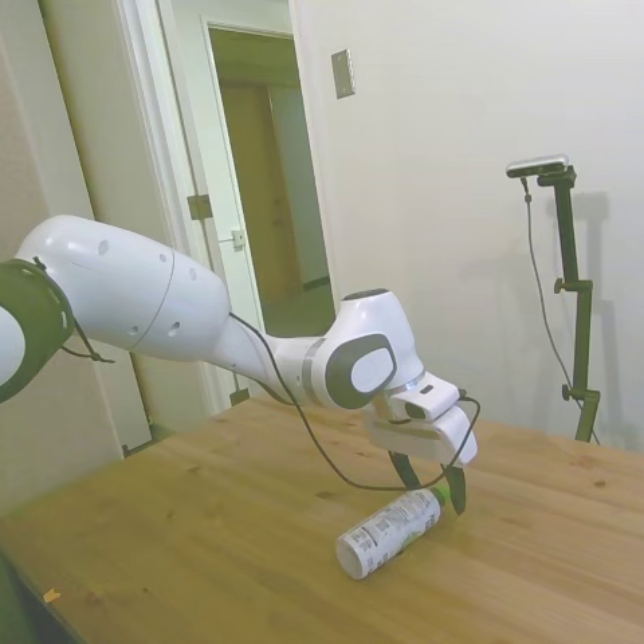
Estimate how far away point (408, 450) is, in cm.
77.0
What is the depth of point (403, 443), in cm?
77.3
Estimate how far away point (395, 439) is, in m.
0.79
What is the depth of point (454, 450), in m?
0.69
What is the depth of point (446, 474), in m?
0.74
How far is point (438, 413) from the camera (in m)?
0.68
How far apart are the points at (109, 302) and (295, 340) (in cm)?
29.6
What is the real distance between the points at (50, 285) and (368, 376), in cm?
35.4
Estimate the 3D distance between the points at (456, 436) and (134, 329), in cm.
41.3
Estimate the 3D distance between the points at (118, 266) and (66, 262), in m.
0.04
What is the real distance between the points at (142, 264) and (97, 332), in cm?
7.2
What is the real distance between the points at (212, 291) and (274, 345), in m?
0.20
